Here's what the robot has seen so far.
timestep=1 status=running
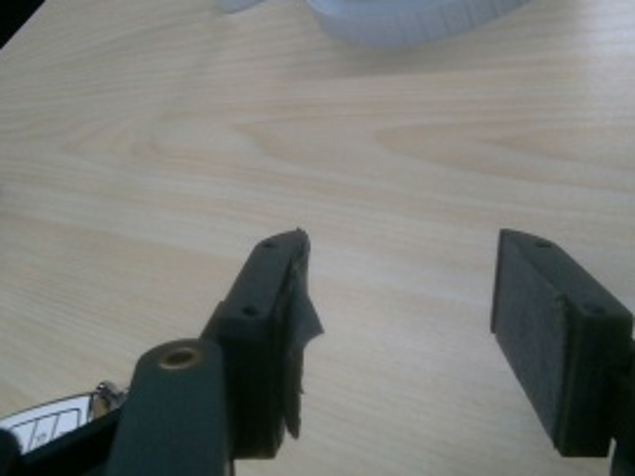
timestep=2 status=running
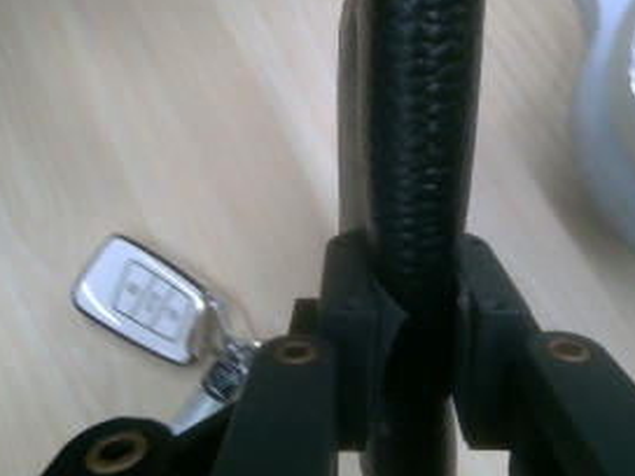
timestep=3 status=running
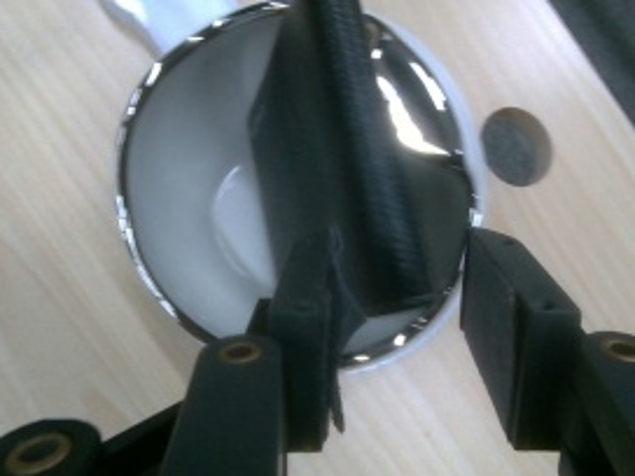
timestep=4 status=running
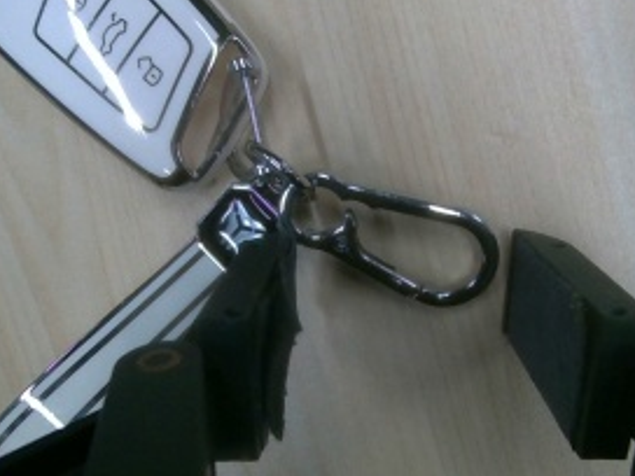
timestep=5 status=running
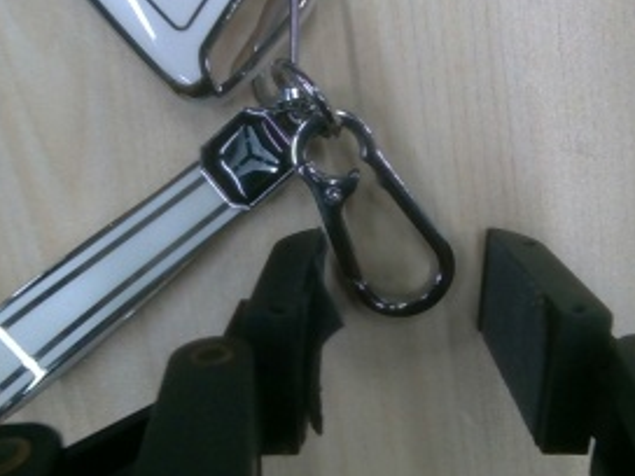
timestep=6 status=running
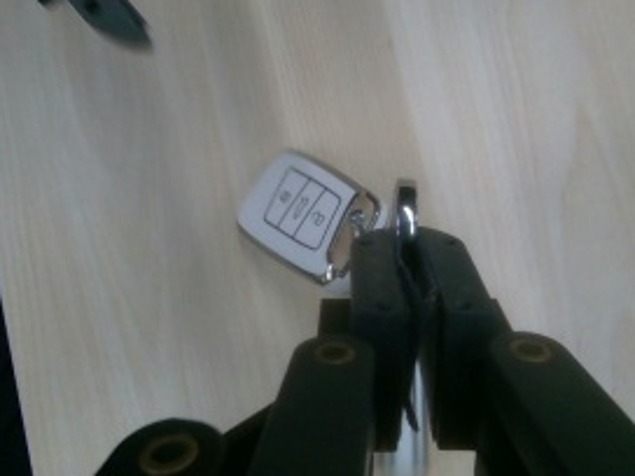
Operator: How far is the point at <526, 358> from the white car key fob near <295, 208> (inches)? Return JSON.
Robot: {"value_in": 5.5}
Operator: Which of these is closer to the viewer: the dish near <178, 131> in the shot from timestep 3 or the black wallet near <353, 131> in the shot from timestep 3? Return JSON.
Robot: {"value": "black wallet"}
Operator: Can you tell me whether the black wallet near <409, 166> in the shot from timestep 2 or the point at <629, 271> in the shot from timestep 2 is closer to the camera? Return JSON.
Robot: {"value": "black wallet near <409, 166> in the shot from timestep 2"}
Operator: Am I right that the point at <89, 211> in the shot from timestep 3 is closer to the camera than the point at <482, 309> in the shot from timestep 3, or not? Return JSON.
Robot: {"value": false}
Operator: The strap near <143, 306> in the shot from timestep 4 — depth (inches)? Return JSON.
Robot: {"value_in": 4.5}
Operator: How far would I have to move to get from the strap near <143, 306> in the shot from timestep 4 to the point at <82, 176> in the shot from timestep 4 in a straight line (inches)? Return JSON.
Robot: {"value_in": 1.5}
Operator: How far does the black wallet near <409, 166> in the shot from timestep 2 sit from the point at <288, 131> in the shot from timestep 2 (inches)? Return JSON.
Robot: {"value_in": 7.4}
